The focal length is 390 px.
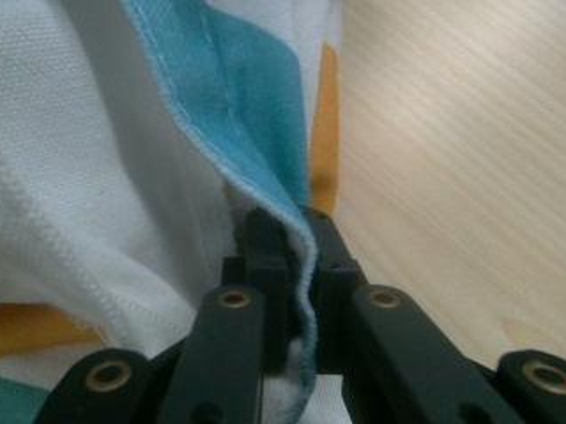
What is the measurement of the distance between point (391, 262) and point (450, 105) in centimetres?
9.2

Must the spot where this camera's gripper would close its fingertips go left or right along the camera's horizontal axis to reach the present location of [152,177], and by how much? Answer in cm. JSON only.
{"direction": "left", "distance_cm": 3.3}

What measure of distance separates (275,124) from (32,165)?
0.070 metres

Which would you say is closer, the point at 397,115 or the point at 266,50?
the point at 266,50

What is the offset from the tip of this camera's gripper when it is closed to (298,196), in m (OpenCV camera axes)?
(0.006, -0.011, 0.012)

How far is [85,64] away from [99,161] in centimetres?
2.3

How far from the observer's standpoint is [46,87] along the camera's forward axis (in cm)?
8.1

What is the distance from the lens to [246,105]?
12.0 centimetres

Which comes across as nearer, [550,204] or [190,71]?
[190,71]

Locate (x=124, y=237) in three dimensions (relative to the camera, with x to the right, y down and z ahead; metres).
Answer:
(-0.041, 0.007, 0.097)

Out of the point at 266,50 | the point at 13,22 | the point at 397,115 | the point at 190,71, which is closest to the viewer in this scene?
the point at 13,22

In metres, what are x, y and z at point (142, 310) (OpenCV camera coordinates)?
(-0.035, 0.025, 0.093)

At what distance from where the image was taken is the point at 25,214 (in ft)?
0.240

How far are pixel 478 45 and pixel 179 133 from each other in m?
0.191

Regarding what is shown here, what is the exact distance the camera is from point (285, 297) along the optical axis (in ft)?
0.254

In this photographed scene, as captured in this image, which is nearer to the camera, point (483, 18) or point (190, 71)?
point (190, 71)

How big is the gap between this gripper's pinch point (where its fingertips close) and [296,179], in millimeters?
22

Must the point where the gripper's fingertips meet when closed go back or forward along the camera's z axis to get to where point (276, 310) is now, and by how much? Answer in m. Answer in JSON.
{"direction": "back", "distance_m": 0.035}

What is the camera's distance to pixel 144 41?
8.5 centimetres

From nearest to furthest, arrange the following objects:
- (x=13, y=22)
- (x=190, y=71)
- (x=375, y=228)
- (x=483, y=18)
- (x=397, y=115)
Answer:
1. (x=13, y=22)
2. (x=190, y=71)
3. (x=375, y=228)
4. (x=397, y=115)
5. (x=483, y=18)

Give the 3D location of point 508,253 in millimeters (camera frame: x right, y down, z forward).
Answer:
(88, 16, 159)

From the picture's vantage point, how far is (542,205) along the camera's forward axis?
0.572 feet

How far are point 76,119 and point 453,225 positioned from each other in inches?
5.46

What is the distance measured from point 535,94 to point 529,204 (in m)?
0.070

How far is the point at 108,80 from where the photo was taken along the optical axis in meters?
0.089

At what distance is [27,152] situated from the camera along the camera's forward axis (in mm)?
80

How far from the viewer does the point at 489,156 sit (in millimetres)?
180
